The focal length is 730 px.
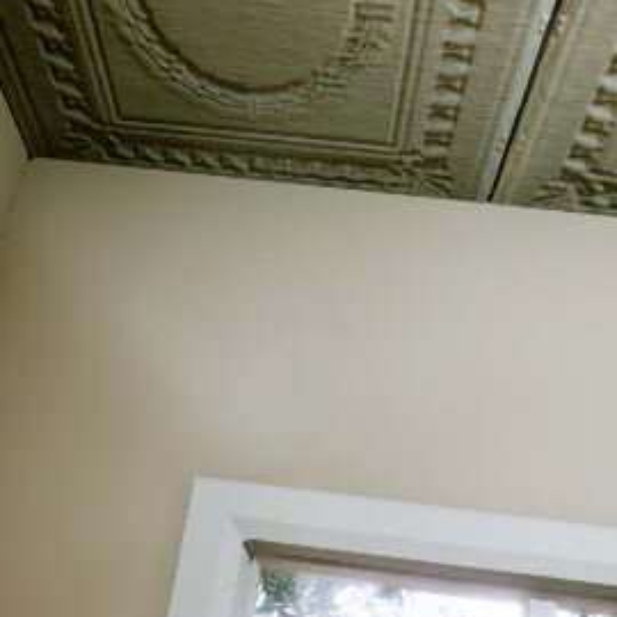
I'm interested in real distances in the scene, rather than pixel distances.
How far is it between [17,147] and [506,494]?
4.03 feet

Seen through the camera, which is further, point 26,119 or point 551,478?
point 26,119

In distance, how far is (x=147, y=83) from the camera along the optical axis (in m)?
1.51

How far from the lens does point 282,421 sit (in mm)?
1345

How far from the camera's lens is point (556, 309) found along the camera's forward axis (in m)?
1.50

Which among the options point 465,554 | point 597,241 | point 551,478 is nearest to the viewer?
point 465,554

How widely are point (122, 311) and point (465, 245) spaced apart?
2.34ft

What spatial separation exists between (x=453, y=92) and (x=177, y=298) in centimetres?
64

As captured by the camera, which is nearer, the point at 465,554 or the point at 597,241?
the point at 465,554

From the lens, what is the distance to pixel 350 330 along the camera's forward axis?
1.46 m

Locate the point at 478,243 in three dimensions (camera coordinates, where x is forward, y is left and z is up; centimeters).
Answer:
(159, -35, 12)

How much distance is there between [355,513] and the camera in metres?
1.23

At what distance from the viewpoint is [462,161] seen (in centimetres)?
157

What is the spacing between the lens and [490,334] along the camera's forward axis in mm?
1463

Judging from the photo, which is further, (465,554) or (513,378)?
(513,378)

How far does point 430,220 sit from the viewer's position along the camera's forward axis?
1.62m

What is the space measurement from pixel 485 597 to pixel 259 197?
94 cm

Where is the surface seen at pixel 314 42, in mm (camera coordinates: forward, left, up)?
(1397, -9, 439)

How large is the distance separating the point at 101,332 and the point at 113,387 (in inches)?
5.0

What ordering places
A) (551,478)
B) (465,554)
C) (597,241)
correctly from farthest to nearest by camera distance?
(597,241) → (551,478) → (465,554)

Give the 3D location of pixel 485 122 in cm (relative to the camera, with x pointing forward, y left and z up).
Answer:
(149, -33, 33)

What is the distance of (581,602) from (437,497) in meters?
0.31

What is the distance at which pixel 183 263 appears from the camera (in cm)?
155
